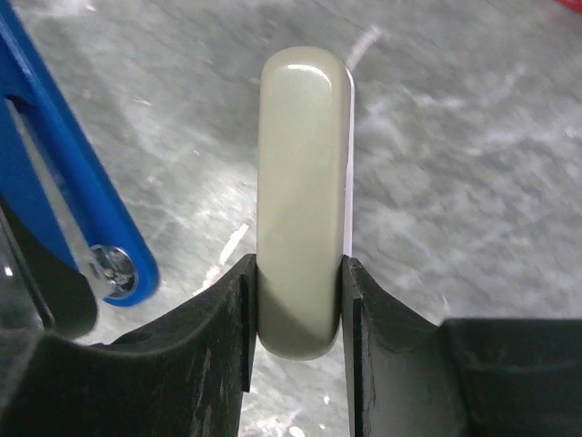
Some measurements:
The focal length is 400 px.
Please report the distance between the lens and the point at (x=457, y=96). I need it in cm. The camera is 14.9 centimetres from the point at (x=457, y=96).
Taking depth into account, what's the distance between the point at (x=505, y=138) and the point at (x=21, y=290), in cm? It comes to 18.9 centimetres.
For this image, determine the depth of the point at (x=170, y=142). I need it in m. The depth is 0.182 metres.
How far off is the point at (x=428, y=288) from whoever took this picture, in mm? That's 173 millimetres.
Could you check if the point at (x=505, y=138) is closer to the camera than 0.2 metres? yes
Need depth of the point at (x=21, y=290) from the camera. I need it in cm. Roughly 14.6 centimetres from the viewpoint.
